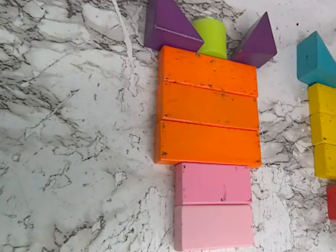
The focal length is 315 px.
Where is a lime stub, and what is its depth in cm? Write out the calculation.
Pixel: (210, 38)
Edges: (210, 18), (210, 55)
Size in pixels = 55 - 18 = 37 px
True size ≈ 3.2 cm
Distance from the camera = focal length · true size / size in pixels = 315 · 3.2 / 37 = 27.2 cm
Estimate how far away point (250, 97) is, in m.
0.273
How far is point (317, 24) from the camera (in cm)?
36.2
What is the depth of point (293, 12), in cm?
34.7
